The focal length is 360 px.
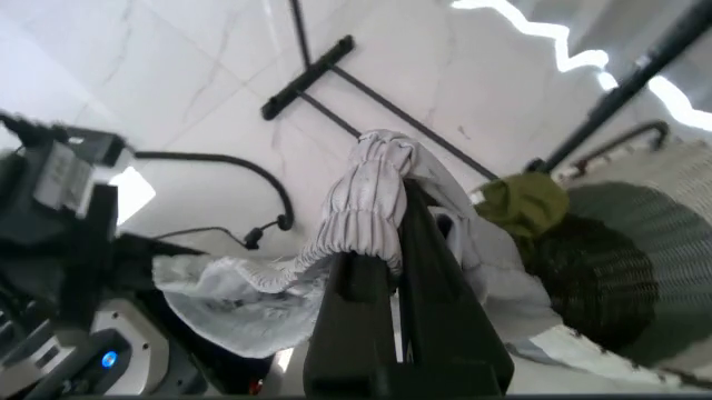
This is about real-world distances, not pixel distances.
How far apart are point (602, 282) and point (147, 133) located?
1.337 metres

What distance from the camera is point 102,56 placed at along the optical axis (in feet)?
4.102

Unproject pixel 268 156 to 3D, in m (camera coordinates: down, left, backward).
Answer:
(-0.135, 0.259, -1.079)

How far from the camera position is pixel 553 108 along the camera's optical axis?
3.619 ft

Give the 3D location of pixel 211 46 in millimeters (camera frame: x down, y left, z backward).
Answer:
(-546, 504, -1252)

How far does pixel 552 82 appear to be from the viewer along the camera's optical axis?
1.135 m

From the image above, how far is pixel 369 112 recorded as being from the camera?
1.119 m

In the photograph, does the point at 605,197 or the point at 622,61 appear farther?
the point at 622,61

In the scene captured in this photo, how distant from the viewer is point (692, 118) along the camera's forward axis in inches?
41.27

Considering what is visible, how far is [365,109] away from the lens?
3.684ft

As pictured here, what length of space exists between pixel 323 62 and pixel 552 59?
0.750 m

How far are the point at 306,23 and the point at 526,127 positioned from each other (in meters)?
0.819

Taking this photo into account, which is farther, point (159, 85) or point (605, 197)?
point (159, 85)

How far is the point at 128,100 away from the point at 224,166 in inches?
17.07

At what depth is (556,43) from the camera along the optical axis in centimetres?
117.2

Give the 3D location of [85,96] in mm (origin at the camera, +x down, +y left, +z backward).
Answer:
(-349, 898, -1173)

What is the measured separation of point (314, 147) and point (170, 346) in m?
0.722

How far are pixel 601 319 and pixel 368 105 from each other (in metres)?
0.842

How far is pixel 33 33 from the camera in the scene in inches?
50.54

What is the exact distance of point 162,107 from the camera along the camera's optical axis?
115.6 cm
